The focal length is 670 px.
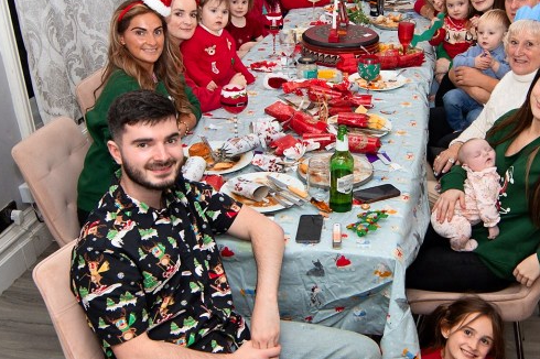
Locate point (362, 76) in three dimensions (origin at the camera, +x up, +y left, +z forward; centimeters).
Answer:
(43, -38, 276)

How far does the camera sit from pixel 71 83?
299cm

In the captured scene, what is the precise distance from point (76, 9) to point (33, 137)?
989mm

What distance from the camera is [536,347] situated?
2.39 metres

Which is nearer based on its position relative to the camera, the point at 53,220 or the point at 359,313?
the point at 359,313

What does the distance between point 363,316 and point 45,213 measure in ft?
3.49

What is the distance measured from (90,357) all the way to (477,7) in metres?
2.44

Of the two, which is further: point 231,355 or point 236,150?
point 236,150

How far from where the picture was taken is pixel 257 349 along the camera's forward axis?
1676 millimetres

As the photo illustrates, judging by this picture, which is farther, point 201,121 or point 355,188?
point 201,121

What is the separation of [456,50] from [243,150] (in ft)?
5.07

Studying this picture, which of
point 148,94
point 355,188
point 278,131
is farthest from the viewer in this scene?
point 278,131

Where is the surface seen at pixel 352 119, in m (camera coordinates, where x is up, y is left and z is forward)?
(0.21, -0.29, 2.33)

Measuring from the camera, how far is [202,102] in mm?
2607

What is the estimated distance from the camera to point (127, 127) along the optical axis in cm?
159

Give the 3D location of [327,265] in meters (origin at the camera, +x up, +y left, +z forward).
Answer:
(-0.22, -0.15, 1.72)

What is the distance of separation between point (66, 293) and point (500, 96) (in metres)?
1.74

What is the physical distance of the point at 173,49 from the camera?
2547mm

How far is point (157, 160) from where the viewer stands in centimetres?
158

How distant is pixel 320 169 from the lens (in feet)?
6.57

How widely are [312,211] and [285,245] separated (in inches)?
6.3

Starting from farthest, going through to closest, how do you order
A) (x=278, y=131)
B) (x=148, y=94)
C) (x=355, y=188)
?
(x=278, y=131) → (x=355, y=188) → (x=148, y=94)

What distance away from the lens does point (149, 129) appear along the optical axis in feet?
5.18
